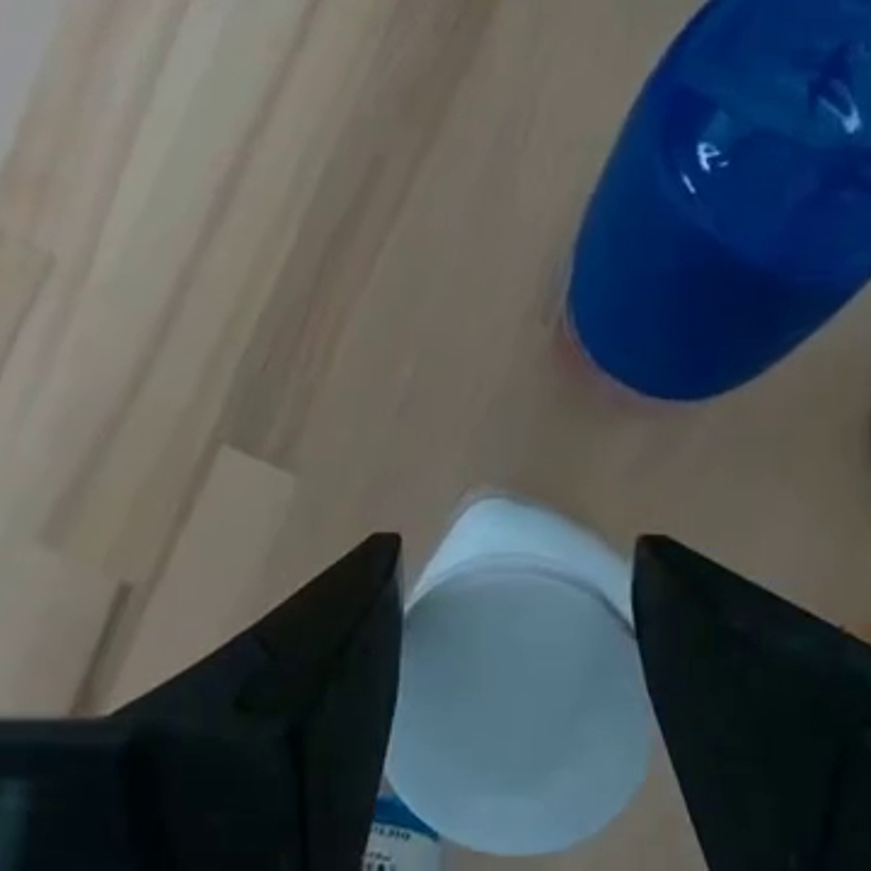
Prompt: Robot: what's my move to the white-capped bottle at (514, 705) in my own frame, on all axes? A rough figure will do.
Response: Left by 2 mm / down by 16 mm / back by 7 mm

